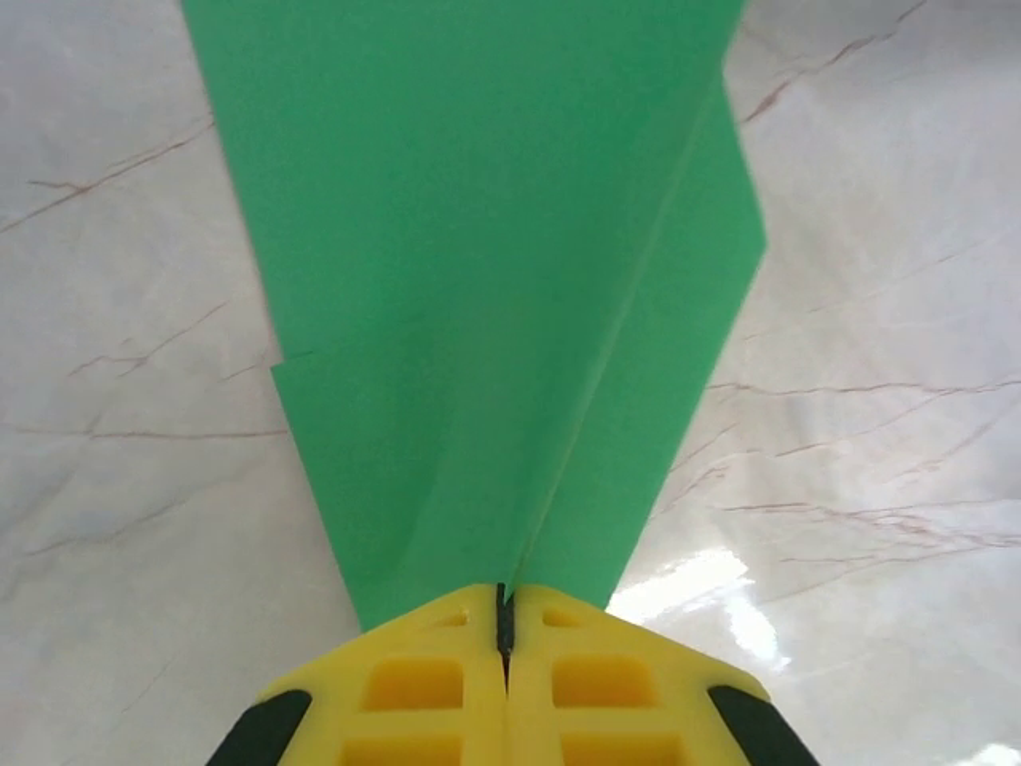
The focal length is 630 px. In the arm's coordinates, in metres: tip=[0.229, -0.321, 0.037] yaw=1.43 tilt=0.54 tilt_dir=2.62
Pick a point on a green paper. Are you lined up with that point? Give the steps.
Green paper: pixel (466, 184)
Going straight down, the gripper lands at: (481, 585)
Offset right in the image ≈ -0.002 m
Offset up in the image ≈ 0.072 m
Image right, in the arm's axes = (cos(yaw), sin(yaw)) = (cos(1.43), sin(1.43)) = (0.140, 0.990)
Image up, in the arm's axes = (-sin(yaw), cos(yaw)) = (-0.990, 0.140)
Move = offset right × image right + offset up × image up = -0.002 × (0.140, 0.990) + 0.072 × (-0.990, 0.140) = (-0.072, 0.008) m
Target = tip + move = (0.229, -0.321) + (-0.072, 0.008) = (0.157, -0.313) m
Length of the move = √((-0.072)² + 0.008²) = 0.072 m
Lined up (within 0.02 m)? 0.072 ≥ 0.02, so no
